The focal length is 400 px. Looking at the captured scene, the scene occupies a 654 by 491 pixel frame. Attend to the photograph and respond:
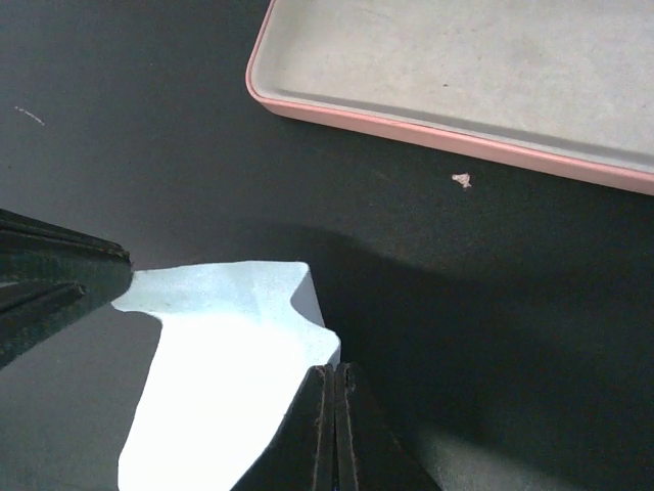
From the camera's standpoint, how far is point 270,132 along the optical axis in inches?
6.78

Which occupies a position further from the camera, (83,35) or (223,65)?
(83,35)

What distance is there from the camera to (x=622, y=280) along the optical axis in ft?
0.367

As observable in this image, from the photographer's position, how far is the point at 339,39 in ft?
0.528

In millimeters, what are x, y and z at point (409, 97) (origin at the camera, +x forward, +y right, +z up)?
(145, 31, 54)

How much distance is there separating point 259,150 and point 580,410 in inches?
5.80

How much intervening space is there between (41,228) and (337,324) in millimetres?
99

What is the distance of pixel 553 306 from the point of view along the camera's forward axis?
11.8 centimetres

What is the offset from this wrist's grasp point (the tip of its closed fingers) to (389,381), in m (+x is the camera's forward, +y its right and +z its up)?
(0.041, 0.020, -0.012)

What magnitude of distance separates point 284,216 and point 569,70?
0.110 m

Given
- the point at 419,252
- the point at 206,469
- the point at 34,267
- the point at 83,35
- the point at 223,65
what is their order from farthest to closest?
the point at 83,35 > the point at 223,65 > the point at 206,469 > the point at 419,252 > the point at 34,267

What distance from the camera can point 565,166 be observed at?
0.112m

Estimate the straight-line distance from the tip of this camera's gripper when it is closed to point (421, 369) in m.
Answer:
0.048

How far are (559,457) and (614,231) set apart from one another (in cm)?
6.7

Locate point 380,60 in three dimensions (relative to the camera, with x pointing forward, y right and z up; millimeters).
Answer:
(152, 22, 71)

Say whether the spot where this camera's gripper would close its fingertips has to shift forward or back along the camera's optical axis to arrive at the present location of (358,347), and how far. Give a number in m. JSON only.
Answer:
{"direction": "forward", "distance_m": 0.047}

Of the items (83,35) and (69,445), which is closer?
(69,445)

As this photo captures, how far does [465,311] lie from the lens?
12.9 cm

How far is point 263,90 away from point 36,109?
0.188m

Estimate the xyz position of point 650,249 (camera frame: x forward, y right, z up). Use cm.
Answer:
(11.0, 9.1, -0.1)

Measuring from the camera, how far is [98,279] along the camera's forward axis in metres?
0.126

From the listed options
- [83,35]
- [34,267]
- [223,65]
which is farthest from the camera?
[83,35]

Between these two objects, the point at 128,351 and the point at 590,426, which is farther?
the point at 128,351

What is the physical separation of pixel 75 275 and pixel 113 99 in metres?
0.145

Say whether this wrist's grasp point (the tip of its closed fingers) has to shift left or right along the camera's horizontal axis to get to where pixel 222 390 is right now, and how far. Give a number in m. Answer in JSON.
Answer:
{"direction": "left", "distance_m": 0.043}

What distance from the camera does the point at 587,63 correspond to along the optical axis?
122 mm

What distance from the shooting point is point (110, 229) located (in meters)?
0.209
